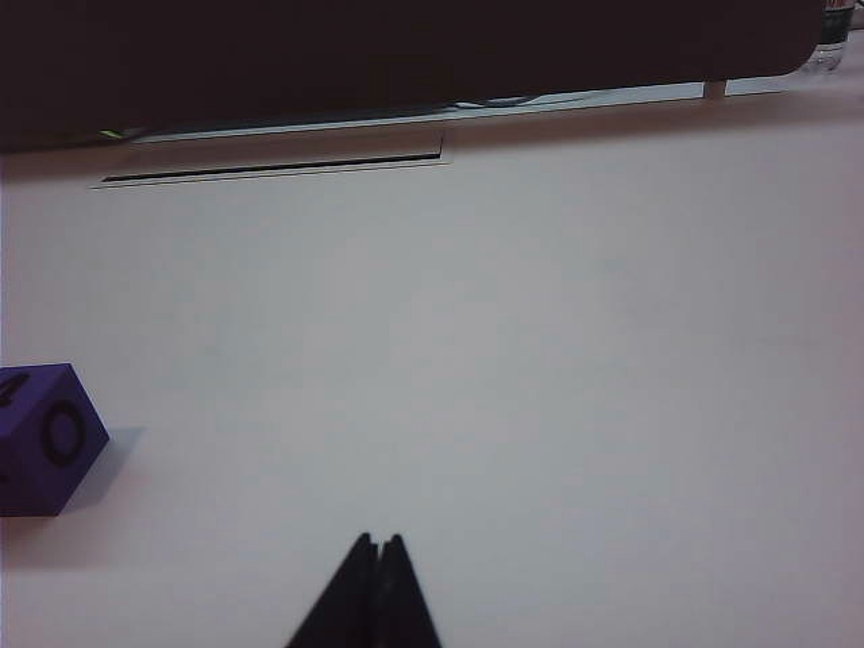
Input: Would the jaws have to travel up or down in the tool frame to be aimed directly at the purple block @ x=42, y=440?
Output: Down.
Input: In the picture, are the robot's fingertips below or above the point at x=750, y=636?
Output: Above.
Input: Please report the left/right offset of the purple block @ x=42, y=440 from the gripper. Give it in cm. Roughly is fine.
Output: Left by 17 cm.
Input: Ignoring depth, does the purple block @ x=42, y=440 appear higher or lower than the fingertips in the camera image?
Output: Higher.
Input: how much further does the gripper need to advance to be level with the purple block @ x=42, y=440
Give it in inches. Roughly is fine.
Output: 6 in.
